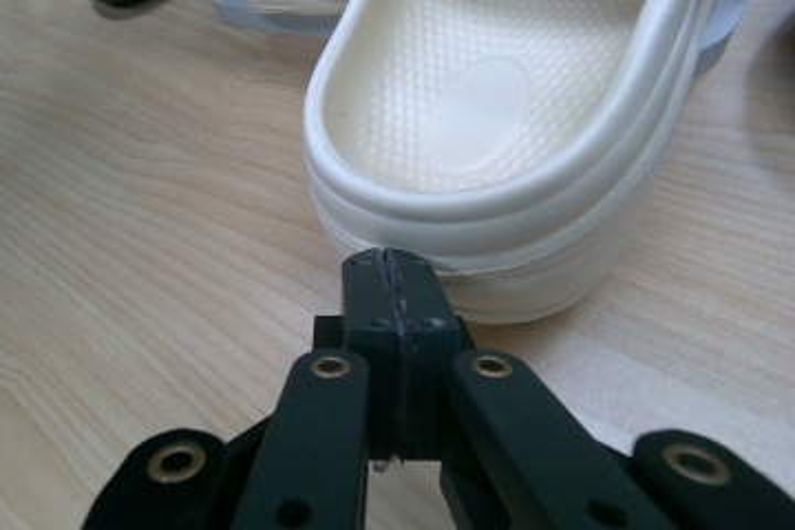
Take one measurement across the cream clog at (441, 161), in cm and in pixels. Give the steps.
Physical size ≈ 7.0 cm
Opposite edges: (308, 161), (656, 161)
Size in the image = 656 - 308 = 348 px
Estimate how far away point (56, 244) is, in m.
0.22
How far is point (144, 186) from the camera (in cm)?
21.7
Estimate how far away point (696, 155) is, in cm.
14.8
